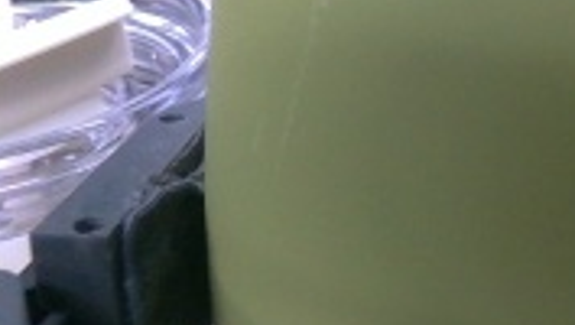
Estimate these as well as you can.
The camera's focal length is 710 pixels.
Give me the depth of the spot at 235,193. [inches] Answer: Approximately 2.8 inches
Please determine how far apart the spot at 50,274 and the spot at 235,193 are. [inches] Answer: Approximately 0.8 inches
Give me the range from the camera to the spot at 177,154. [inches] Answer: Approximately 3.4 inches
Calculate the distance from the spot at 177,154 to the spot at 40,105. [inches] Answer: Approximately 2.2 inches
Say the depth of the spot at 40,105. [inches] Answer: Approximately 5.2 inches
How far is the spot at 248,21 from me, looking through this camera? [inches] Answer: Approximately 2.5 inches
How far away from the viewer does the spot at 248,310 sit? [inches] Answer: Approximately 3.0 inches
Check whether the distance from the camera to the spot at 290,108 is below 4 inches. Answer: Yes
